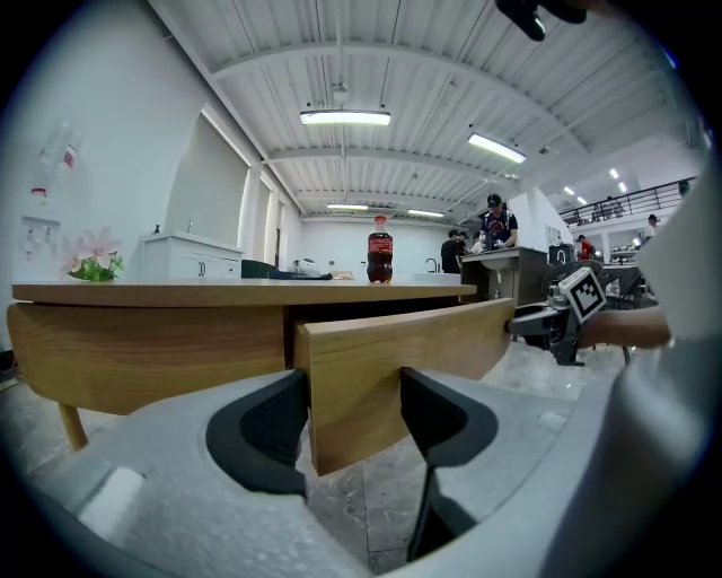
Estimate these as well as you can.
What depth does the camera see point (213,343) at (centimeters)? From where the picture was taken, point (213,343) is about 11.7 centimeters away.
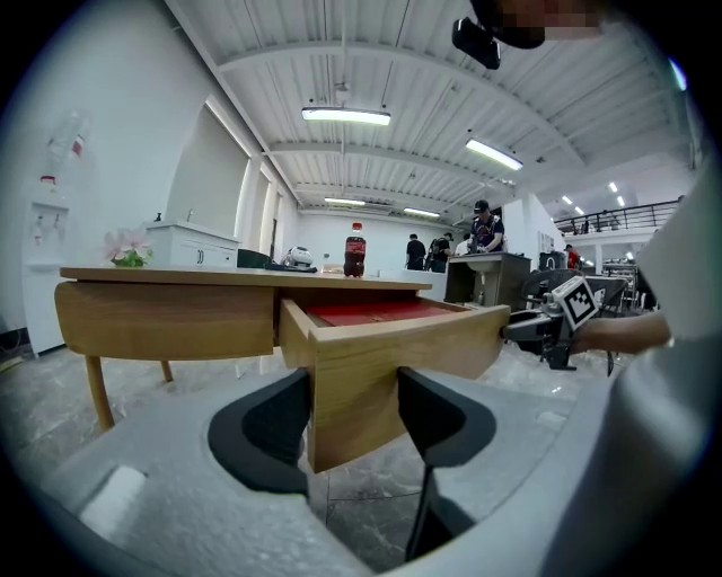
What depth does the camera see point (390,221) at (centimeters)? From where the picture was taken, point (390,221) is about 578.4 centimeters away.
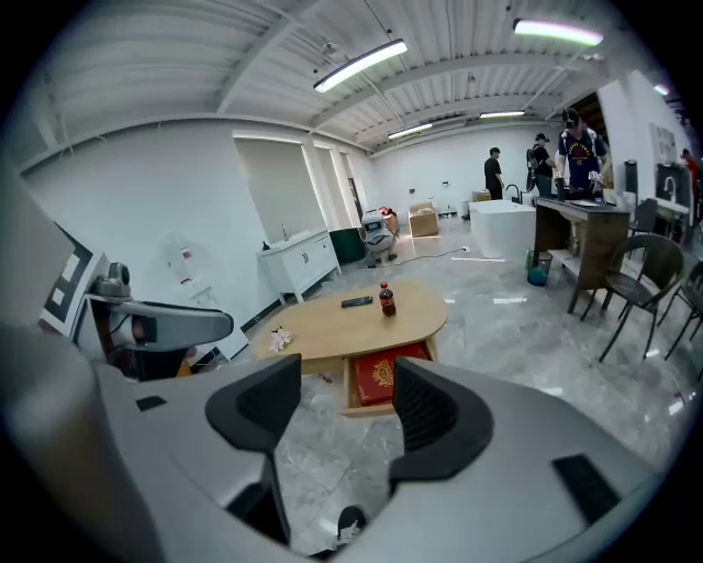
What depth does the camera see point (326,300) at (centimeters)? From where the picture was taken, point (326,300) is about 104.4 centimeters away.
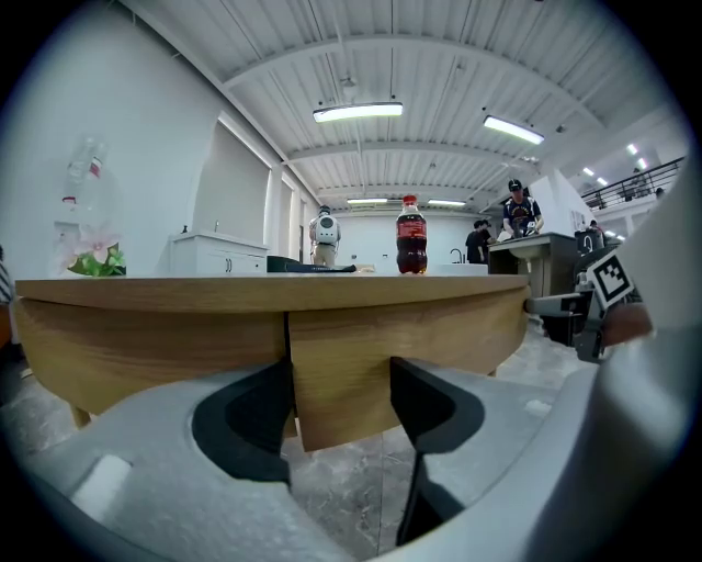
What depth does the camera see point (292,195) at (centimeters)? From where the picture was taken, point (292,195) is about 381.9 centimeters away.
